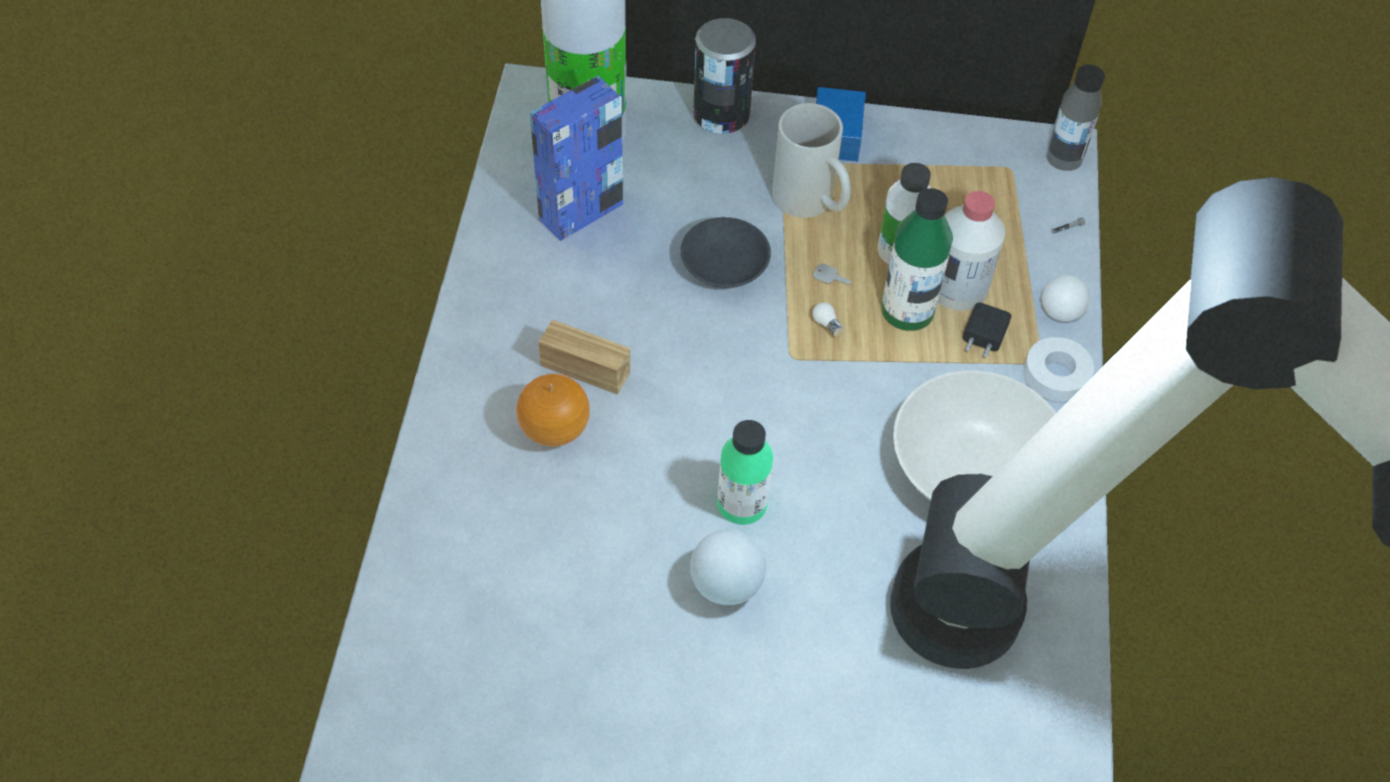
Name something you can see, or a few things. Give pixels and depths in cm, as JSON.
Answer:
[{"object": "ball", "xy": [728, 567], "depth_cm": 139.5}, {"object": "bottle", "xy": [1076, 119], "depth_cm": 170.7}]

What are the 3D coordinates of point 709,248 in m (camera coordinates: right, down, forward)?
(0.016, -0.154, 1.687)

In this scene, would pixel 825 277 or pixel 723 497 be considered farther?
pixel 825 277

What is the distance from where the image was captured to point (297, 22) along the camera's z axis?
282.0 cm

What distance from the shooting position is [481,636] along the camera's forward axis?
1.422 m

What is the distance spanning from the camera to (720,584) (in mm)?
1398

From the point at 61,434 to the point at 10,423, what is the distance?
8.1cm

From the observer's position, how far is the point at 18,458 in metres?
2.276

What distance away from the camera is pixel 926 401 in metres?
1.542

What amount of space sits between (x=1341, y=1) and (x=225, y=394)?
213.8 centimetres

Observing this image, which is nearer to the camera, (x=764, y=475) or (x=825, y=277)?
(x=764, y=475)

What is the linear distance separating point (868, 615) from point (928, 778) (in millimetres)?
162

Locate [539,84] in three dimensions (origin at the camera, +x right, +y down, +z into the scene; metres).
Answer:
(-0.182, -0.360, 1.829)

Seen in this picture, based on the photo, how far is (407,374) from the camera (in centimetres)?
238.1

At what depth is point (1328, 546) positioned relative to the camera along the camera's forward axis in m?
2.250

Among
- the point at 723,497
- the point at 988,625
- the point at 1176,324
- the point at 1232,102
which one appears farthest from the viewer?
the point at 1232,102

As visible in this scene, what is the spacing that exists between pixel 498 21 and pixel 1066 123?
1406 mm

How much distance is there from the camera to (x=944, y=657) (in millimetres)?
1399
